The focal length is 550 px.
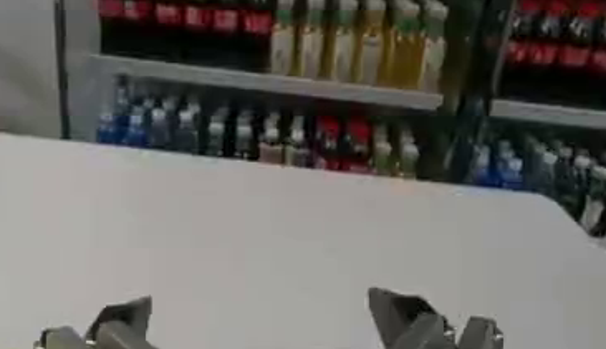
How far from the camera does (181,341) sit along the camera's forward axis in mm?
371

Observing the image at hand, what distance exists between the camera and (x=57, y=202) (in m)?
0.52

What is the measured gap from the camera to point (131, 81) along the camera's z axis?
1628 mm

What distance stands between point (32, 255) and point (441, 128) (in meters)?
1.12

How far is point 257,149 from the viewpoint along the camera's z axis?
1.46m

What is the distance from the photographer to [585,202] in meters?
1.48

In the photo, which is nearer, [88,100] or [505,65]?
[505,65]

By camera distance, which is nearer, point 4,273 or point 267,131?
point 4,273

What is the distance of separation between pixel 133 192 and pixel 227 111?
995 mm

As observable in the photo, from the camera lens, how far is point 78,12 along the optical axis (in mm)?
1862

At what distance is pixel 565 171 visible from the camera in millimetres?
1459

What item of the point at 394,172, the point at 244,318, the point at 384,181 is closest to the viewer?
the point at 244,318

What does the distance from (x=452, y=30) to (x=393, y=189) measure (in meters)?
0.81

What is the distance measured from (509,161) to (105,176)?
1.16 metres

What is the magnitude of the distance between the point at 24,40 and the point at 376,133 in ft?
4.35

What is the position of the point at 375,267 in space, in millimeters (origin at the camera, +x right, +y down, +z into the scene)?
(63, 83, 496)

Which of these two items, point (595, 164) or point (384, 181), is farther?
point (595, 164)

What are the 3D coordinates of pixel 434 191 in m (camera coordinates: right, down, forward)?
(0.154, 0.020, 0.667)

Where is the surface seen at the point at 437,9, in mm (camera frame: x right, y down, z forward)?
(311, -386, 1329)

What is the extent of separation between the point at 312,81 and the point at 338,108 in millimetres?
241

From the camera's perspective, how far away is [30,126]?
2039 millimetres

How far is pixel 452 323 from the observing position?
43.6 centimetres

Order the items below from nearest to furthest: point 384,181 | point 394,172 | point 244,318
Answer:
point 244,318, point 384,181, point 394,172
